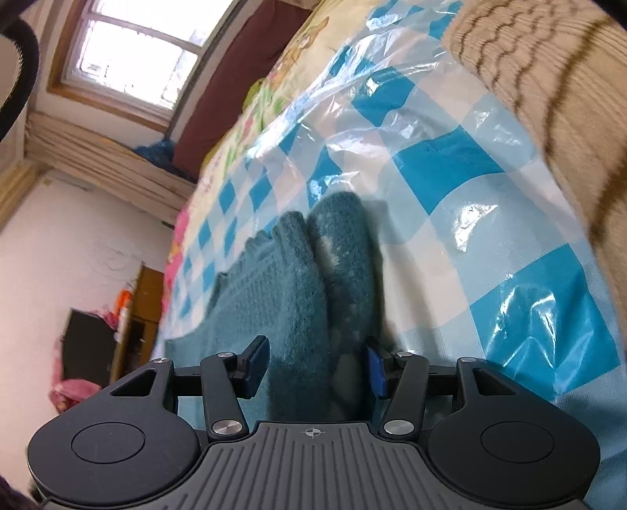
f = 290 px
For this image, is the camera closer to pixel (340, 254) or not, when compared with pixel (132, 338)?

Yes

Between pixel (356, 64) and pixel (133, 243), which is nearer the lens?

Pixel (356, 64)

Estimate the true distance between pixel (168, 91) and pixel (132, 338). Give it in m.

About 2.01m

